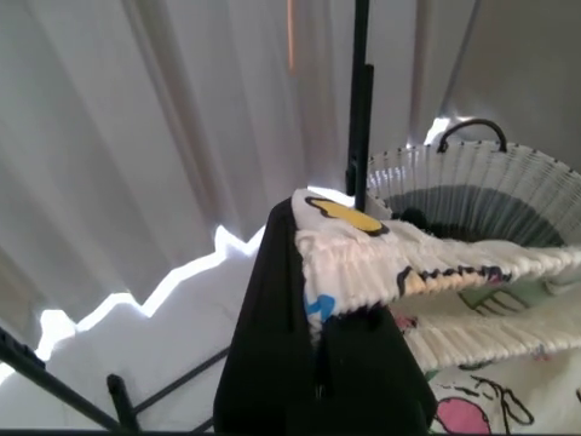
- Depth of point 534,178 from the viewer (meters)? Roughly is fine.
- Close to 0.95 m.
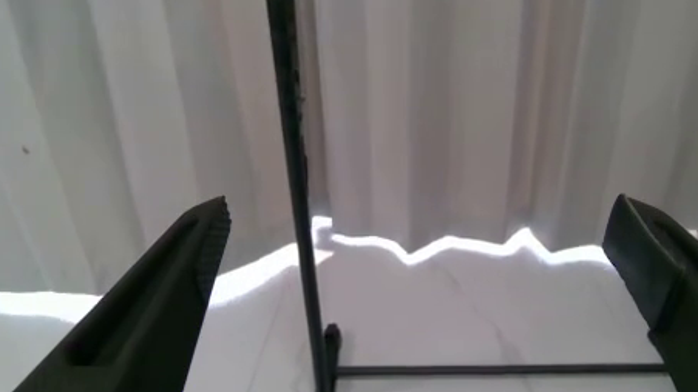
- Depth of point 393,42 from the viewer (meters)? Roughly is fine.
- Close to 1.07 m.
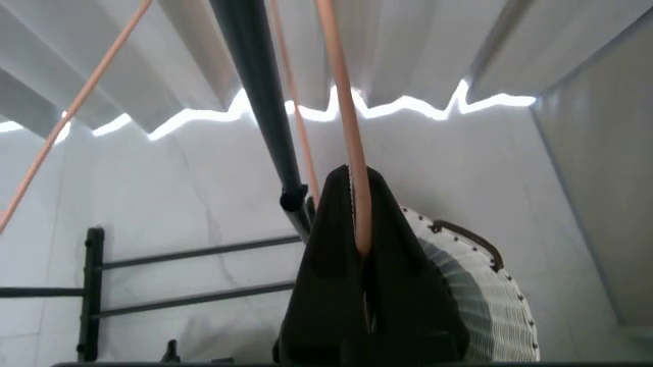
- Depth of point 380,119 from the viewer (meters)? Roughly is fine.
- Close to 1.22 m.
